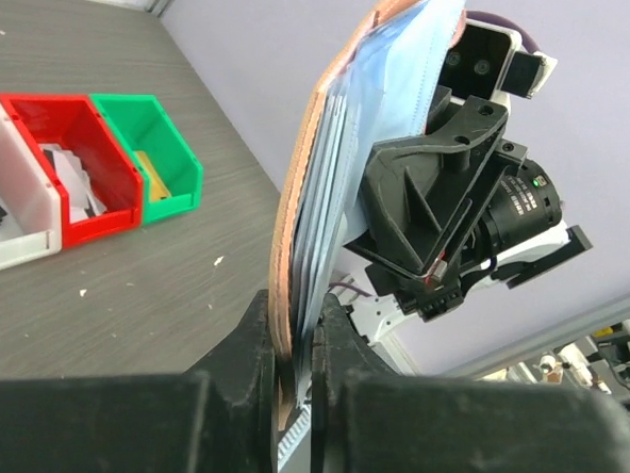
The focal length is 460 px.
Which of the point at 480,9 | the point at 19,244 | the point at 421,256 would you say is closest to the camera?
the point at 421,256

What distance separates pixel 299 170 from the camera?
0.11 metres

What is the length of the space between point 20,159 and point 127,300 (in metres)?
0.20

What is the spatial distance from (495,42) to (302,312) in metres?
0.23

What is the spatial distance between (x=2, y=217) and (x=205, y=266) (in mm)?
281

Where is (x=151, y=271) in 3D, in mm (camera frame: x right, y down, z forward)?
(-225, 48, 624)

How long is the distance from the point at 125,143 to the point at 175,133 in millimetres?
77

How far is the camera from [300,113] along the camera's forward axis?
941 millimetres

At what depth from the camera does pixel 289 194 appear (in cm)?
10.8

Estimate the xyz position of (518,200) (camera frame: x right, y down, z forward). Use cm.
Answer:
(13.4, -2.3, 30.6)

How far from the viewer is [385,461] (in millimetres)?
30

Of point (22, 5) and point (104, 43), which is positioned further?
point (104, 43)

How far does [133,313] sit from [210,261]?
17.3 cm

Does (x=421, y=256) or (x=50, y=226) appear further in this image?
(x=50, y=226)

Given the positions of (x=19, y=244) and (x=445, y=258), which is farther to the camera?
(x=19, y=244)

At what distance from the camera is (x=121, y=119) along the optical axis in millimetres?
672

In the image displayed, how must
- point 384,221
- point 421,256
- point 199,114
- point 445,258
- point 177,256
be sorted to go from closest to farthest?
point 384,221 < point 421,256 < point 445,258 < point 177,256 < point 199,114

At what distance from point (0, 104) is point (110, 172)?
0.473ft

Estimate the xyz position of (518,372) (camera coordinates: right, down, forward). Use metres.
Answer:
(0.595, 0.397, 1.353)

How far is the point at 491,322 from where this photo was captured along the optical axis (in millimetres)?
892

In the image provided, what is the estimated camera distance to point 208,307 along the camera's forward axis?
0.66 m

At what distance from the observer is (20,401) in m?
0.03

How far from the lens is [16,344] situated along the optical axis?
1.474 ft
